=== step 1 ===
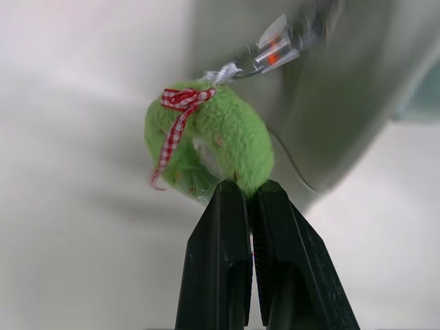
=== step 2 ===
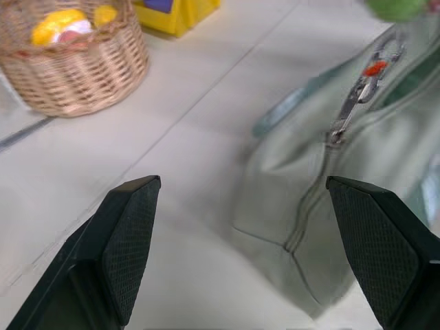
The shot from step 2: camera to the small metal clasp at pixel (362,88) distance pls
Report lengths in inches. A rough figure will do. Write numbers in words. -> six inches
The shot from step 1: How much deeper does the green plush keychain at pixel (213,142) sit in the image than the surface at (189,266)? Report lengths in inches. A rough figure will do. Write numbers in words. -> one inch
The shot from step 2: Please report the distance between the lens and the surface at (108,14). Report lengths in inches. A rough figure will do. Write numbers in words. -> fifteen inches
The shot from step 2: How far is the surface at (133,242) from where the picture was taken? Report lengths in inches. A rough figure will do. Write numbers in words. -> three inches
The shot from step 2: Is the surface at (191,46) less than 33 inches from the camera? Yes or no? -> yes
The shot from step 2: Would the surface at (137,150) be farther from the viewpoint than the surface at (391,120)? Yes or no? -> yes
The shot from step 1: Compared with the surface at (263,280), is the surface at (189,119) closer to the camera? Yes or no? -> no
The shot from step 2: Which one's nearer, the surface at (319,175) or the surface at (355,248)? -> the surface at (355,248)
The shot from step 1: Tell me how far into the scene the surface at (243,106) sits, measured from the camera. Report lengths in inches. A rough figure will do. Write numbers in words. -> four inches
